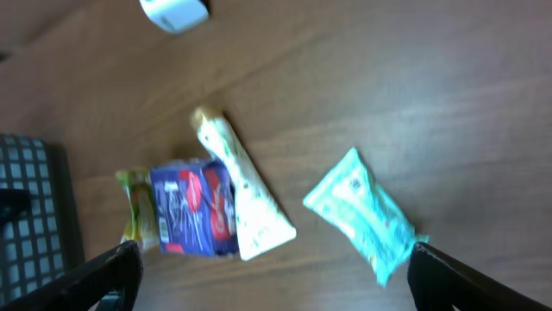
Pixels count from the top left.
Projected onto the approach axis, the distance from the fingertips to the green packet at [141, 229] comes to 27.3 centimetres.
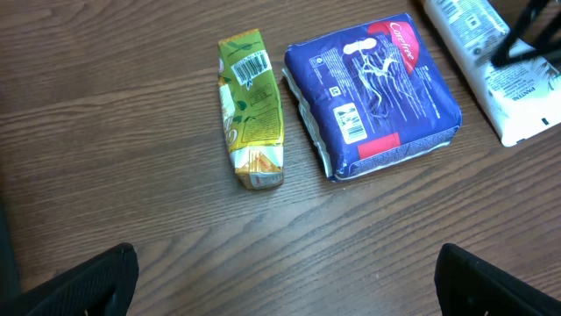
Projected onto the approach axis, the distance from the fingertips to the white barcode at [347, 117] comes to 15.7 centimetres.
